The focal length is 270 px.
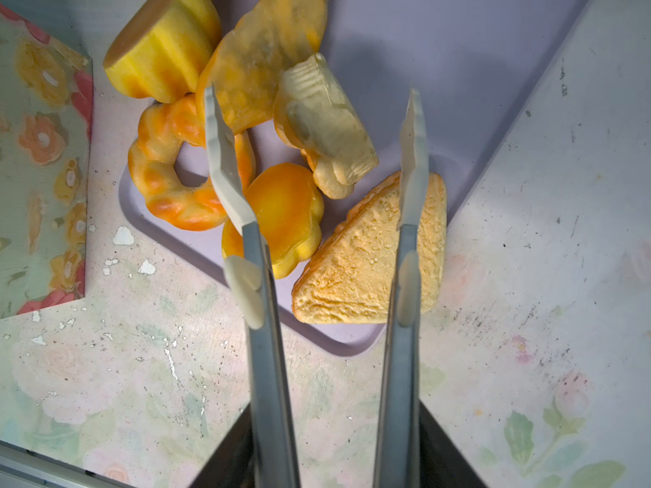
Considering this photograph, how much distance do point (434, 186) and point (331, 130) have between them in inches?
3.79

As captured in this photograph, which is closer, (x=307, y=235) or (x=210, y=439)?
(x=307, y=235)

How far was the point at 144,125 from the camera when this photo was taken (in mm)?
228

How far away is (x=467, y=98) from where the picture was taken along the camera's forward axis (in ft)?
0.768

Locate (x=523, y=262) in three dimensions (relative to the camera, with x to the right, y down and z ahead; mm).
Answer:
(180, 16, 245)

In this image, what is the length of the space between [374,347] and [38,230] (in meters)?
0.290

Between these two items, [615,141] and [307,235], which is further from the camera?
[615,141]

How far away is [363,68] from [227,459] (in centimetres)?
26.0

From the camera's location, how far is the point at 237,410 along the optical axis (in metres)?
0.276

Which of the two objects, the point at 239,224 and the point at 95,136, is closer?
the point at 239,224

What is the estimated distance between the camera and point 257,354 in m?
0.075

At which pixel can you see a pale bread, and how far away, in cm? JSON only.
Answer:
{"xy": [326, 122], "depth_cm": 16.3}

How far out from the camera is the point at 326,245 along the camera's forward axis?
0.203m

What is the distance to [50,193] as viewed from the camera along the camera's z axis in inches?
8.64

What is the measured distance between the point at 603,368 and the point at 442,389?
150mm

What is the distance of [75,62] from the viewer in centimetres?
24.2

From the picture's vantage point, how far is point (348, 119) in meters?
0.165

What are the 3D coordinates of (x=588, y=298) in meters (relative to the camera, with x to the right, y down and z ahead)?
(0.239, 0.046, 0.244)
